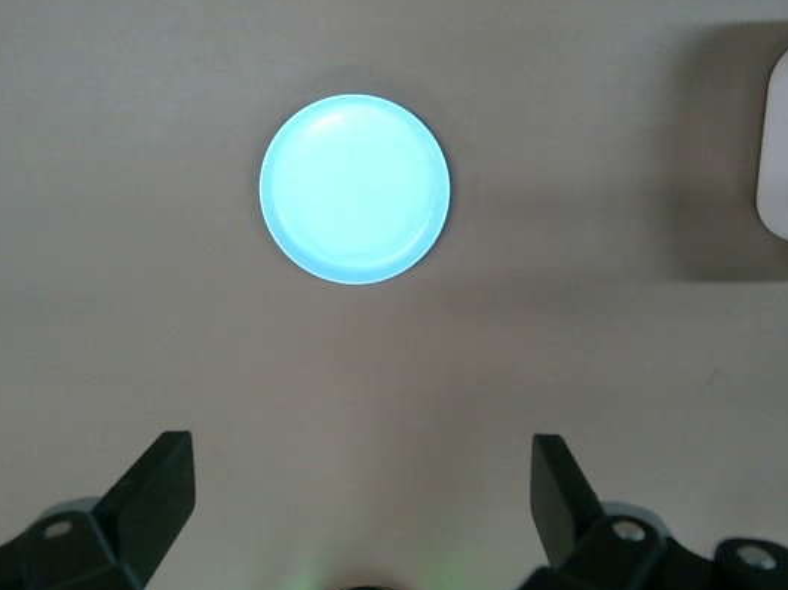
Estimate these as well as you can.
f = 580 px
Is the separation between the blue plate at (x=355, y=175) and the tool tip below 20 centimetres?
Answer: no
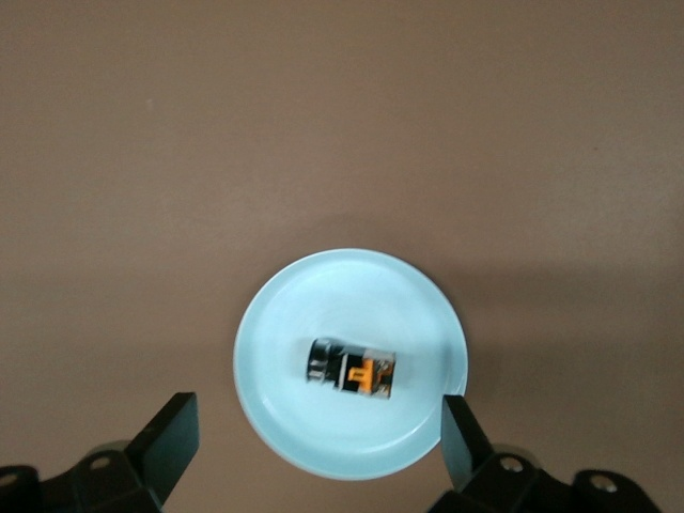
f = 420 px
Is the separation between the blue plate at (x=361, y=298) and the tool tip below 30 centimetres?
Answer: yes
